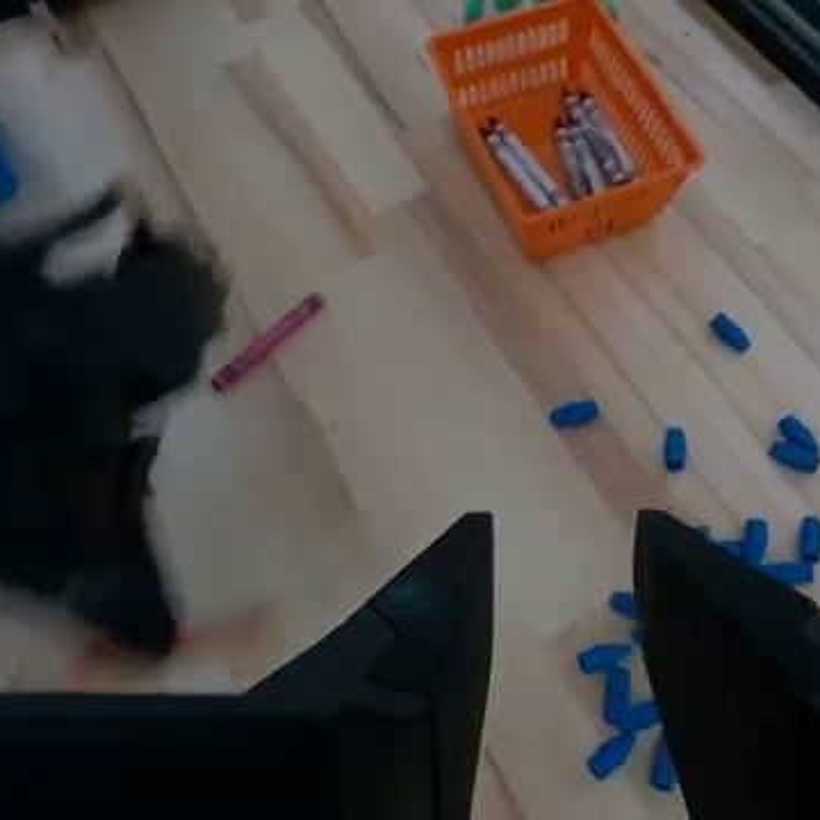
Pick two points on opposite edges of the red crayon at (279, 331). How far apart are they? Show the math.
Actual size ≈ 7.8 cm
Edge pixels: (215, 388), (320, 297)
Size in pixels = sqrt((320 - 215)^2 + (388 - 297)^2) = 139 px
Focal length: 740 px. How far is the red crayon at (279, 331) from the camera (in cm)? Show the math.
Depth = focal length * actual size / size in pixels = 740 * 7.8 / 139 = 41.5 cm
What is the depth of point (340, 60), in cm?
51.5
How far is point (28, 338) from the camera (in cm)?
22.0
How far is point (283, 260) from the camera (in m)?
0.447
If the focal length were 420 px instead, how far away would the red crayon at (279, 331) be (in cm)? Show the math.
Depth = focal length * actual size / size in pixels = 420 * 7.8 / 139 = 23.6 cm
